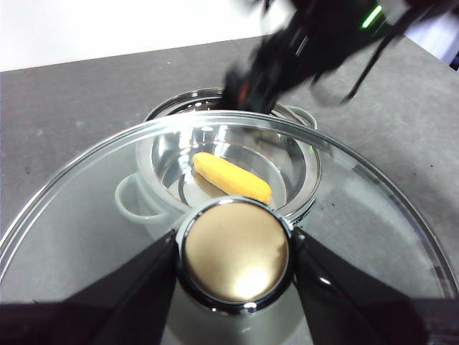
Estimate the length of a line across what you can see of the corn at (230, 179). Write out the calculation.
Actual span ≈ 11.9 cm
Edges: (192, 160), (270, 199)
Apparent span = √((270 − 192)² + (199 − 160)²) = 87 px
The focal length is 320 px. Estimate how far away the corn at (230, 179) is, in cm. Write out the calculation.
Distance from the camera = focal length × actual span ÷ apparent span = 320 × 11.9 ÷ 87 = 43.8 cm
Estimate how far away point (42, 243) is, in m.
0.444
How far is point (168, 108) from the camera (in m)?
0.448
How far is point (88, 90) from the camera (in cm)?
66.0
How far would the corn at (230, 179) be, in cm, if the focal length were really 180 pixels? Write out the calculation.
Distance from the camera = focal length × actual span ÷ apparent span = 180 × 11.9 ÷ 87 = 24.6 cm
